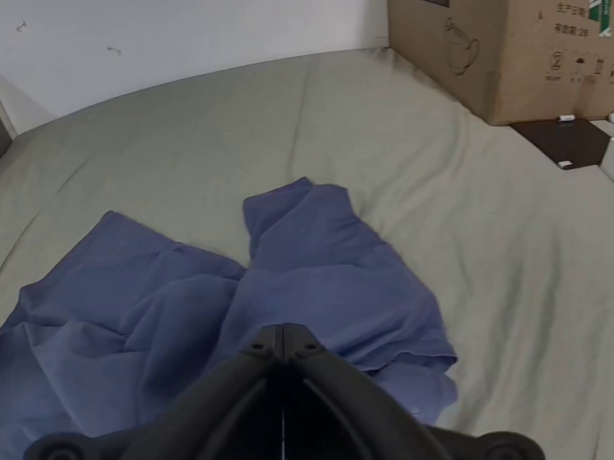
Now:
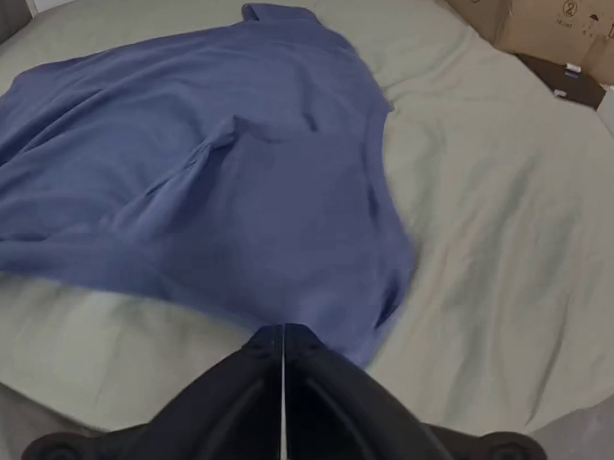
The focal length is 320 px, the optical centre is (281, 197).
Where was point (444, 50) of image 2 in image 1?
[443, 151]
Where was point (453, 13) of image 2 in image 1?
[438, 90]
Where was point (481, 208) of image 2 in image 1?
[513, 358]
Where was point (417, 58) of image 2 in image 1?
[419, 172]
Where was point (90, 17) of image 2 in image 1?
[68, 149]
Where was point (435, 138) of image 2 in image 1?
[457, 285]
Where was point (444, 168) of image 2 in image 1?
[471, 322]
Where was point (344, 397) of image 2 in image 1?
on the gripper
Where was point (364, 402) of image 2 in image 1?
on the gripper
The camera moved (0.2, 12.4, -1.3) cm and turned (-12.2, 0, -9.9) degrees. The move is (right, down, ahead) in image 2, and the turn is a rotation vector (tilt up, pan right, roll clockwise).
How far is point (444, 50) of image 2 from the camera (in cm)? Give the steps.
Same point in image 1: (443, 151)
Lens distortion: too large to triangulate
Estimated depth ≈ 46.5 cm
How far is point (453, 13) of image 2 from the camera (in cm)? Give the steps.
Same point in image 1: (438, 90)
Lens distortion: too large to triangulate
Estimated depth ≈ 61.0 cm
